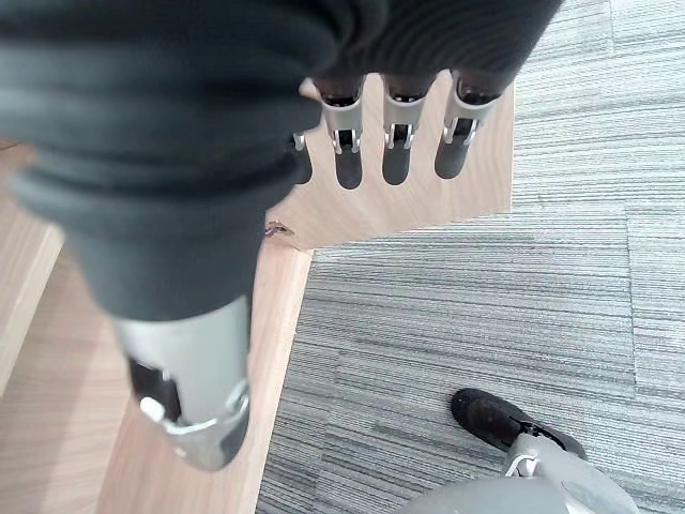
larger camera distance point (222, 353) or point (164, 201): point (222, 353)
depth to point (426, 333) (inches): 23.8
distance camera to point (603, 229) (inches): 21.7
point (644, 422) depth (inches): 17.9
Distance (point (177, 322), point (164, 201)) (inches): 1.0
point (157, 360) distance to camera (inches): 2.7
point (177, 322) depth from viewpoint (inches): 2.6
